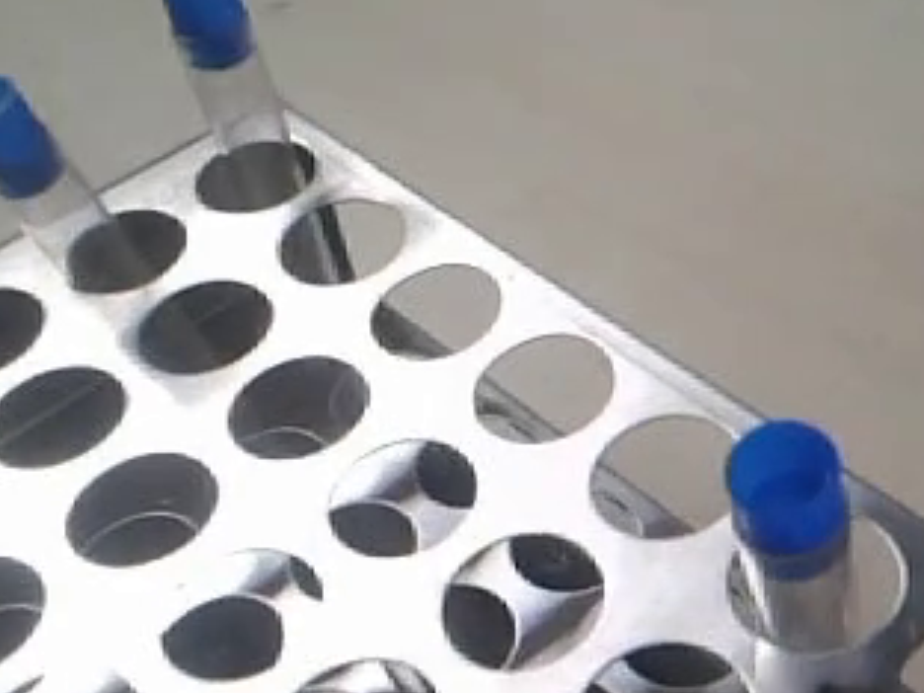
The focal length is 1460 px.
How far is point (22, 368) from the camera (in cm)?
22.6
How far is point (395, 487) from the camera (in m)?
0.20
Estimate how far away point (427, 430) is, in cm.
20.8
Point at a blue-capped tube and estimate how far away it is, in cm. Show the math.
Location: (786, 478)
Edges: (745, 545), (847, 527)
Size in the image = √((847 − 745)² + (545 − 527)²) = 104 px
Actual size ≈ 1.1 cm
Depth = focal length × actual size ÷ size in the image = 1460 × 1.1 ÷ 104 = 15.4 cm
